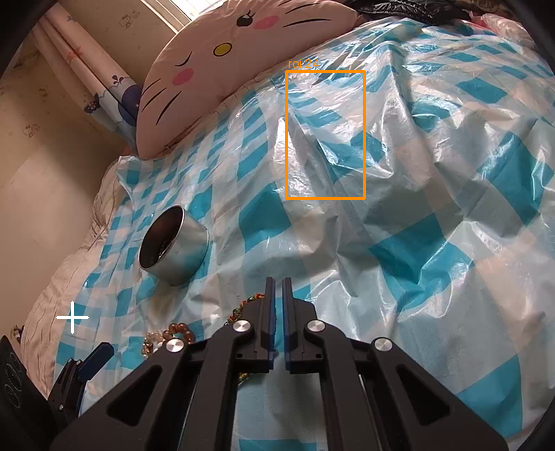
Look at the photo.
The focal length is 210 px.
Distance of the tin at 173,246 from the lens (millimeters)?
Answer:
About 220 mm from the camera.
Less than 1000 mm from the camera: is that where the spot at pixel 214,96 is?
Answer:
yep
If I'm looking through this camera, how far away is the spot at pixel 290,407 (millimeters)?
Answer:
Roughly 83 mm from the viewpoint.
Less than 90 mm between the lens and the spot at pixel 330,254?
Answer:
nope
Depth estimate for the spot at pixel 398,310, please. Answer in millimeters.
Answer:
It's 94 mm away.
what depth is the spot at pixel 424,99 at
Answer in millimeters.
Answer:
Its depth is about 142 mm.
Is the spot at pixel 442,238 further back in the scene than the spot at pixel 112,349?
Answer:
nope
